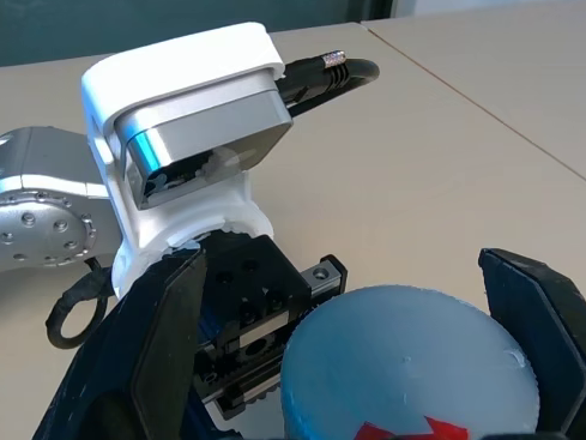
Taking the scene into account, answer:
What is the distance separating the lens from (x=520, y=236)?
342mm

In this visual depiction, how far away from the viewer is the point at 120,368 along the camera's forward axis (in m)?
0.078

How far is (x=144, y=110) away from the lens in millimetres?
131

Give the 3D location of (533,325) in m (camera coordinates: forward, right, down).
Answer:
(0.094, 0.049, 0.022)

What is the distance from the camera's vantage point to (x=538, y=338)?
0.302ft

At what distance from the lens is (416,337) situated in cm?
10.3

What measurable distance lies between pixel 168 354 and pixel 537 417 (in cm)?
7.1

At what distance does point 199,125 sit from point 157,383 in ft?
0.246

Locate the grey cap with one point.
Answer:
[409,357]

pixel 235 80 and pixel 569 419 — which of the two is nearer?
pixel 569 419

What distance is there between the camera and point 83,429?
0.070 meters

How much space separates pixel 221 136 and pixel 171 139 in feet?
0.045

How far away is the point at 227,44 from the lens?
13.9cm

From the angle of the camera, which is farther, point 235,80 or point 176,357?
point 235,80

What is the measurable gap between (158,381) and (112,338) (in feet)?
0.038

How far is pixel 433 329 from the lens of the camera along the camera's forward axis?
104 millimetres

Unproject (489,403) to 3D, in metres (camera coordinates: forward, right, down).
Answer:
(0.088, 0.037, 0.035)
